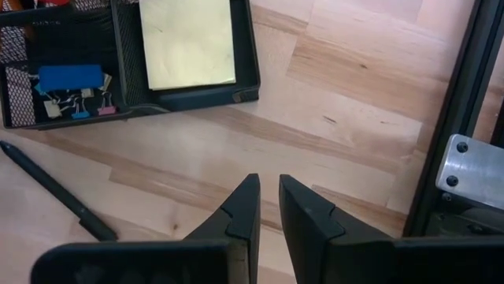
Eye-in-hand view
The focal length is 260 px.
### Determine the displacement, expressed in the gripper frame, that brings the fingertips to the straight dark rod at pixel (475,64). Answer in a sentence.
The hand-frame displacement from the fingertips to the straight dark rod at pixel (475,64) is 19.3 cm to the right, 4.0 cm up and 14.5 cm forward.

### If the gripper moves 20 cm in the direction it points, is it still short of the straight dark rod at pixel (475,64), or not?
No.

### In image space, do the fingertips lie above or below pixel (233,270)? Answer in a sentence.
The fingertips appear above pixel (233,270) in the picture.

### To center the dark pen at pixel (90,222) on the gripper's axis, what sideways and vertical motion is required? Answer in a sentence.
To center the dark pen at pixel (90,222) on the tool axis, the gripper moves 16.0 cm to the left and 9.9 cm down.

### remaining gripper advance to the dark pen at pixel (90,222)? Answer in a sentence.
To be level with the dark pen at pixel (90,222), the gripper must still advance 10.0 cm.

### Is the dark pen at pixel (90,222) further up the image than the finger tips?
No.

